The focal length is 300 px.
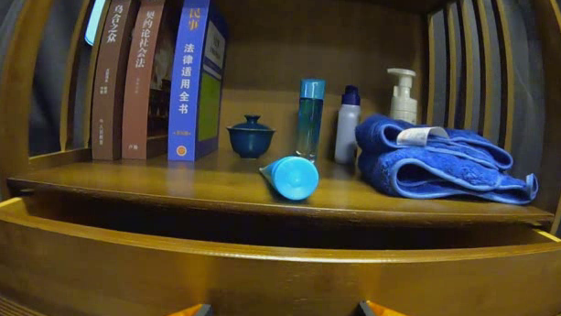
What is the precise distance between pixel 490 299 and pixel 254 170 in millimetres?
266

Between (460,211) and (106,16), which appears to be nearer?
(460,211)

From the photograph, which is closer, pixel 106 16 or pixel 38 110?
pixel 106 16

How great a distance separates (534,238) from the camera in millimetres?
189

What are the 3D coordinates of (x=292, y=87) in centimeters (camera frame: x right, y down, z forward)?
(2.0, -14.4, 51.9)

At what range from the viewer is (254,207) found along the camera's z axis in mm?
194

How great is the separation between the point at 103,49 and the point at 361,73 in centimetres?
42.2

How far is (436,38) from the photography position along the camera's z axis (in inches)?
18.63

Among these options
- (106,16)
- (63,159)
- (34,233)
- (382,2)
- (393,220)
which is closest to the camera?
(34,233)

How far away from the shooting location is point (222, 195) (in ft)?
0.70

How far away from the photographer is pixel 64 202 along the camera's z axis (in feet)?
0.70

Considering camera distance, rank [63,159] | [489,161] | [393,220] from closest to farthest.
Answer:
[393,220], [489,161], [63,159]

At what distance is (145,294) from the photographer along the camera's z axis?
0.13m

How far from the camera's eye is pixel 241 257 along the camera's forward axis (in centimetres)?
12.7

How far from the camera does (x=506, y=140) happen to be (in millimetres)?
283

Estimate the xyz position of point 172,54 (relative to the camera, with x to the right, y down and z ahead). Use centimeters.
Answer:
(-15.9, -18.1, 40.4)

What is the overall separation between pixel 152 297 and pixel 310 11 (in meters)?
0.57

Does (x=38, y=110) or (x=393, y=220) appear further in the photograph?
(x=38, y=110)

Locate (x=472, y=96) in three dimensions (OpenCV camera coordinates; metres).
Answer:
(0.275, -0.111, 0.363)

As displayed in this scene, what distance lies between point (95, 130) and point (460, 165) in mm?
417

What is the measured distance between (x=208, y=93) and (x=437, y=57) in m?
0.41

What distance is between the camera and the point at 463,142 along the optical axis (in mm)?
265

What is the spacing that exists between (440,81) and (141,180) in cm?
49.9
